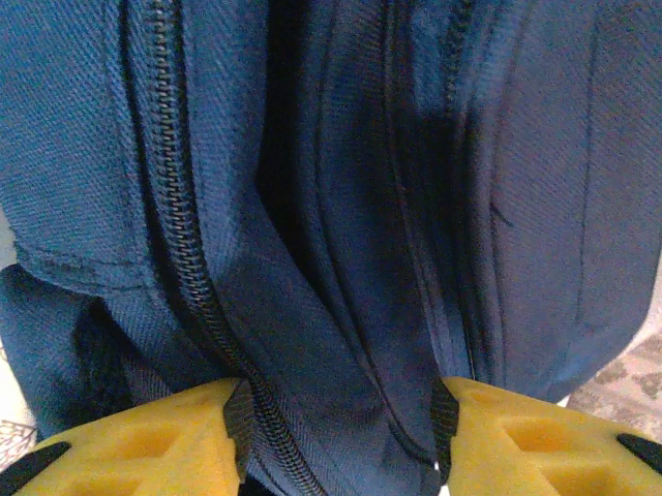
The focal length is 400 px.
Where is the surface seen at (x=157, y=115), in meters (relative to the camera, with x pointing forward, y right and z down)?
(0.061, -0.027, -0.020)

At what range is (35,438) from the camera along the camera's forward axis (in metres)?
0.125

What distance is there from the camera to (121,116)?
6.2 centimetres

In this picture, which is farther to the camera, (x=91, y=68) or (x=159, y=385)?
(x=159, y=385)

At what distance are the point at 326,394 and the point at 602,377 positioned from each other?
2.717 feet

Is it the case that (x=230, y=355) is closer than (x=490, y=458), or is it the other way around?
(x=490, y=458)

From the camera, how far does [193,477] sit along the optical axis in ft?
0.200

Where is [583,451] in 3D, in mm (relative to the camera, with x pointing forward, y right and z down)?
(60, 38, 31)

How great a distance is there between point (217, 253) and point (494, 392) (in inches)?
2.38

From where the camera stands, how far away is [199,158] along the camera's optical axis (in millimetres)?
65

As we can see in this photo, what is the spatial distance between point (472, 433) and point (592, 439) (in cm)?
1.8

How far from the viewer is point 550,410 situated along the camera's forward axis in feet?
0.235

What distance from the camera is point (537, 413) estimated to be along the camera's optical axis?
0.071m

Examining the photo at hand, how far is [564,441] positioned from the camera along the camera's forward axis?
6.7 centimetres

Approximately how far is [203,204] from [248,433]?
0.056m

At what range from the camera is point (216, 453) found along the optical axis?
2.80 inches

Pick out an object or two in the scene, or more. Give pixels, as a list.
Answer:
- dark zipper [181, 238]
